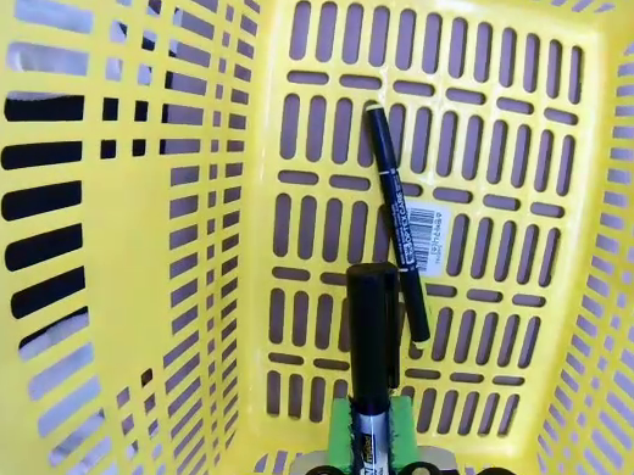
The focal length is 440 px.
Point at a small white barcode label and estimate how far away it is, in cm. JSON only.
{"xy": [429, 219], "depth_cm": 23.1}
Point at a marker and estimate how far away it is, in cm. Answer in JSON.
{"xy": [376, 116], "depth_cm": 20.8}
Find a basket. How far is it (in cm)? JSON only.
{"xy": [176, 196], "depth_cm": 15.5}
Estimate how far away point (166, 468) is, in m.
0.171
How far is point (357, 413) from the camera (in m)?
0.132
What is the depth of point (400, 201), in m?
0.220
